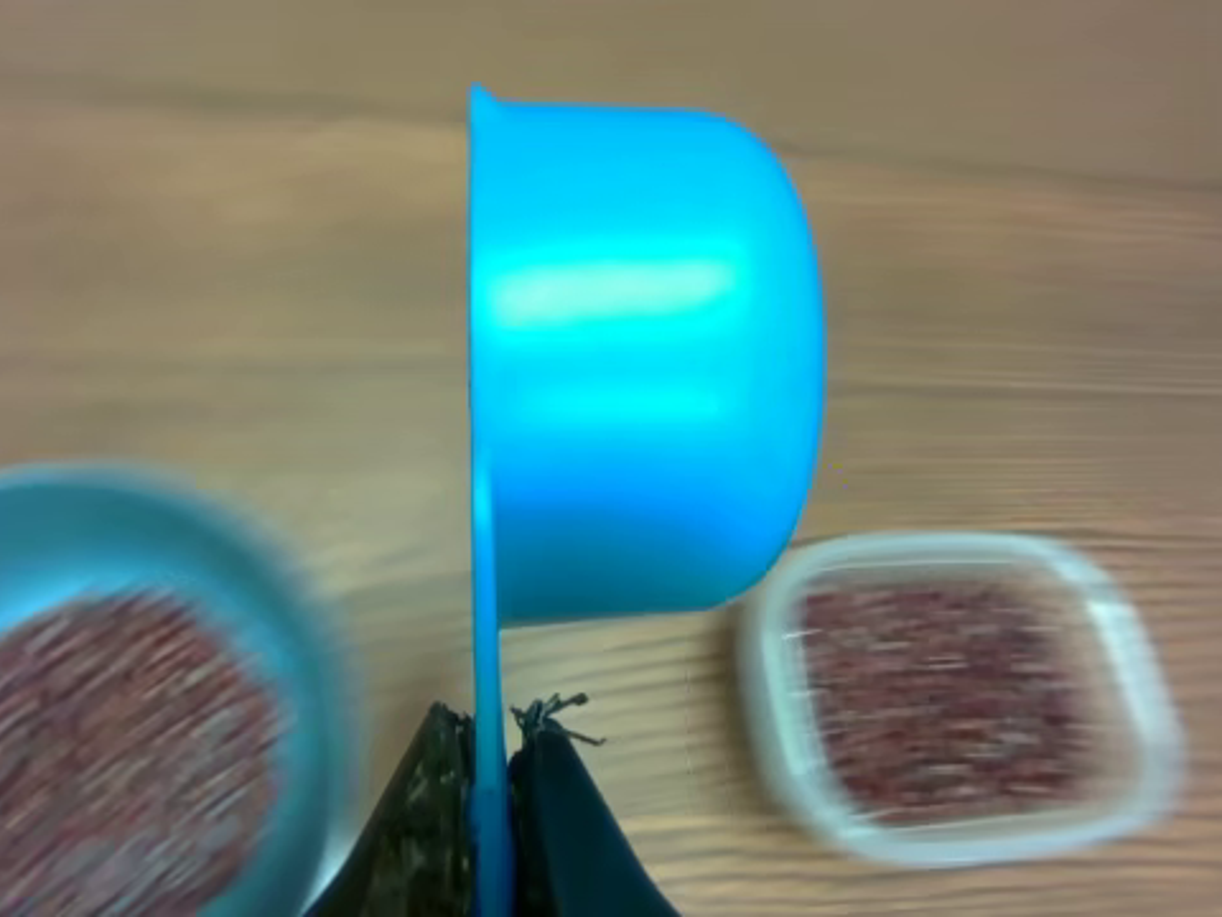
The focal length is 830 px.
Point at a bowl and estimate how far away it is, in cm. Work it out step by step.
Location: (1108, 653)
Edge pixels: (942, 534), (978, 863)
Span in the image = sqrt((978 - 942)^2 + (863 - 534)^2) = 331 px
Physical span: about 12.1 cm
Distance from the camera = focal length * physical span / span in the image = 830 * 12.1 / 331 = 30.3 cm
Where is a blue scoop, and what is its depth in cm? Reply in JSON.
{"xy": [642, 255], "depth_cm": 9.3}
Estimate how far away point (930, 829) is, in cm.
30.6
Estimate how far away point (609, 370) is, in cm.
9.1
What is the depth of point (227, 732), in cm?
27.4
